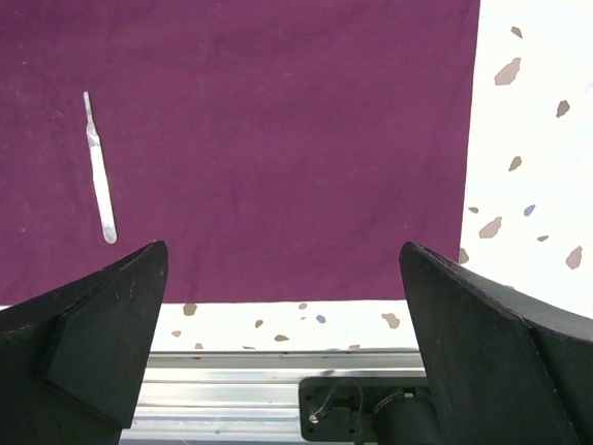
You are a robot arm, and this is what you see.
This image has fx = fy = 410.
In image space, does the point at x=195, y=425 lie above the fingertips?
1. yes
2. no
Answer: 2. no
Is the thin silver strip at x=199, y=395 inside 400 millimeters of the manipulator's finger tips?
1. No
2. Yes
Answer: 2. Yes
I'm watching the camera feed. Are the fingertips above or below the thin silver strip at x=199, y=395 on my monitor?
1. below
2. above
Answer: 2. above
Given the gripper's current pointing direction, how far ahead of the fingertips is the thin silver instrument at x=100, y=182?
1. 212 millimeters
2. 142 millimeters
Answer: 2. 142 millimeters
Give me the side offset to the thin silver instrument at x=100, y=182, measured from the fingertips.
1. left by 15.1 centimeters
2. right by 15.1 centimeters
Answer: 1. left by 15.1 centimeters
